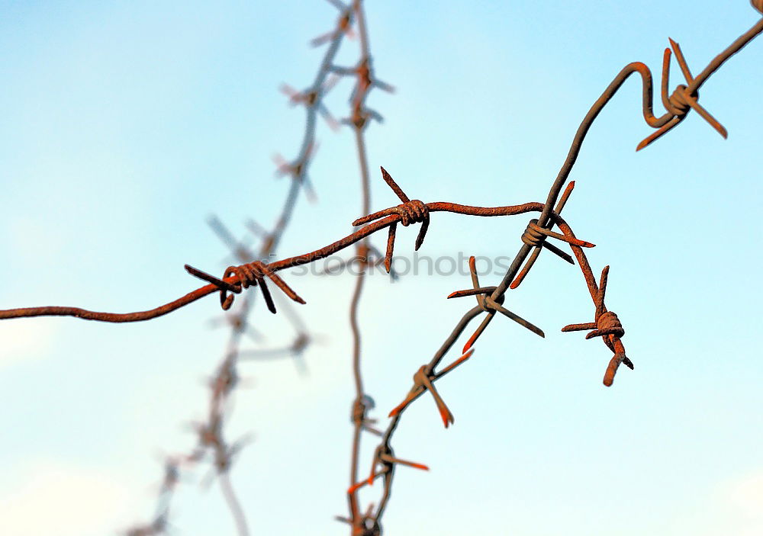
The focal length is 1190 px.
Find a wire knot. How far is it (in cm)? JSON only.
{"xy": [245, 282], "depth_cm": 34.7}
